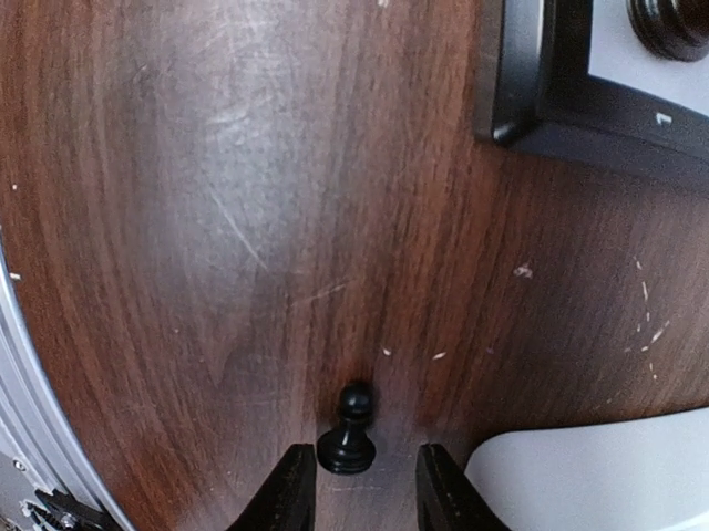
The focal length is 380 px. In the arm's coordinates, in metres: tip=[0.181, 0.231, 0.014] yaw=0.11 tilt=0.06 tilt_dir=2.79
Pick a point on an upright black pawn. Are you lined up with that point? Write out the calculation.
Upright black pawn: at (350, 429)
Spot straight below the gripper: (366, 459)
Offset right in the picture: about -0.004 m
Offset up in the picture: about 0.009 m
Picture right, in the arm's axes = (cos(yaw), sin(yaw)) = (cos(0.11), sin(0.11)) = (0.994, 0.110)
Picture up, in the arm's axes = (-sin(yaw), cos(yaw)) = (-0.110, 0.994)
Move = offset right * picture right + offset up * picture up = -0.004 * (0.994, 0.110) + 0.009 * (-0.110, 0.994) = (-0.005, 0.009) m
Goal = tip + move = (0.181, 0.231) + (-0.005, 0.009) = (0.176, 0.240) m
Length of the move = sqrt((-0.005)^2 + 0.009^2) = 0.010 m
Lined up (within 0.02 m)? 0.010 < 0.02, so yes
